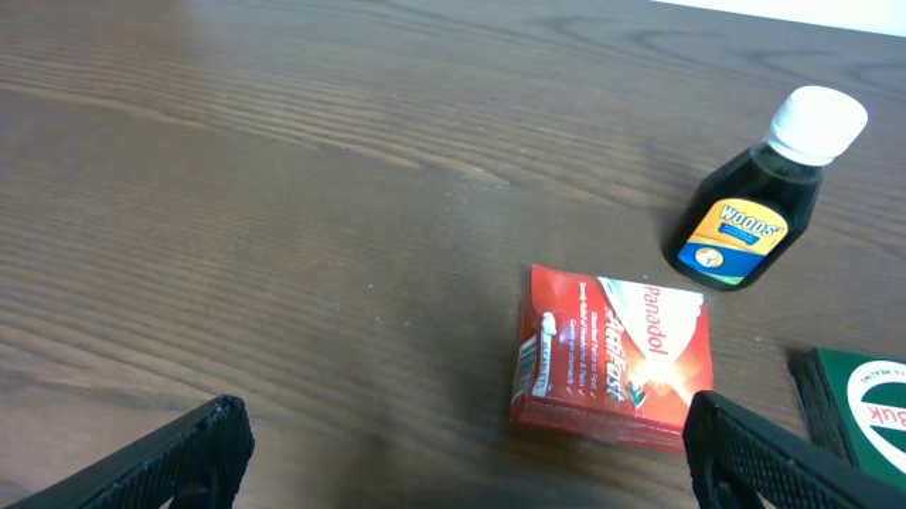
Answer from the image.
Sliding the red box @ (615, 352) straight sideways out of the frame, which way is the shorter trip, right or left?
Right

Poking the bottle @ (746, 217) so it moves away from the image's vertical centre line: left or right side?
Left

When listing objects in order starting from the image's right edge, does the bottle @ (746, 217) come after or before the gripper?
Before

